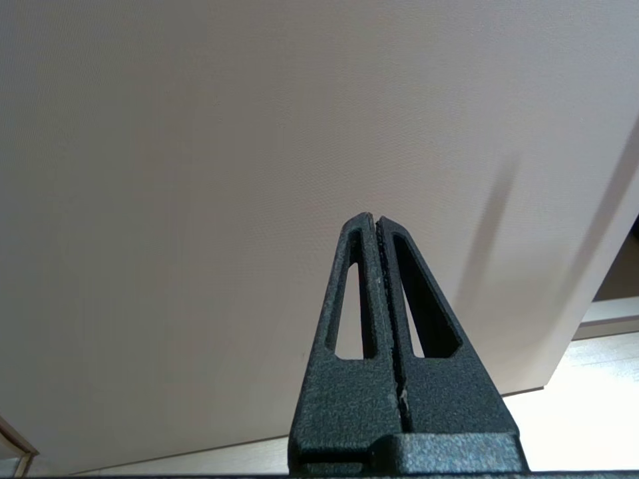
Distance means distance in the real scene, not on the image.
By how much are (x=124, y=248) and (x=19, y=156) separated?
135 millimetres

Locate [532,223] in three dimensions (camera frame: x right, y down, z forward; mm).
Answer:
(281, -22, 557)

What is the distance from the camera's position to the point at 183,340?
60.9cm

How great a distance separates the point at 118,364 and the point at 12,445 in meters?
0.313

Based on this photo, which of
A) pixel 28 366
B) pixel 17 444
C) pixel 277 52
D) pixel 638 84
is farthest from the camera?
pixel 17 444

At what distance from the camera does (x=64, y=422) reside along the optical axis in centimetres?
70.6

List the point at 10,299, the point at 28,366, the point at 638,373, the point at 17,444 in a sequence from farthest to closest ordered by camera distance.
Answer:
the point at 638,373 → the point at 17,444 → the point at 28,366 → the point at 10,299

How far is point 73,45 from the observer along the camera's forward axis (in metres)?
0.361

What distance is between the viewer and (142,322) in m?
0.578

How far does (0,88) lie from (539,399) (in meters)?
0.957

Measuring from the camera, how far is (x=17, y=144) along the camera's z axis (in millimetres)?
409

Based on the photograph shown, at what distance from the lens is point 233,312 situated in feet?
1.924

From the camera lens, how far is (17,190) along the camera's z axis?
0.438m

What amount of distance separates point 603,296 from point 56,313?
1057 millimetres

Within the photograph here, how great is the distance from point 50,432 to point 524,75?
2.811 feet

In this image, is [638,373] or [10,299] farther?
[638,373]

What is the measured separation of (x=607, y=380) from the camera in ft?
2.822

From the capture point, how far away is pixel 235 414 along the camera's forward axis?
751mm

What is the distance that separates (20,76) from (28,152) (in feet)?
0.238

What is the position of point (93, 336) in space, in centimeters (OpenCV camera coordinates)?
(-29.9, 13.0, 58.3)

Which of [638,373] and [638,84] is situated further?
[638,373]

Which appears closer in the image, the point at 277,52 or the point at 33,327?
the point at 277,52

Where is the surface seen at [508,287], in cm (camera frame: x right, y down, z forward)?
(28.2, 7.1, 63.3)
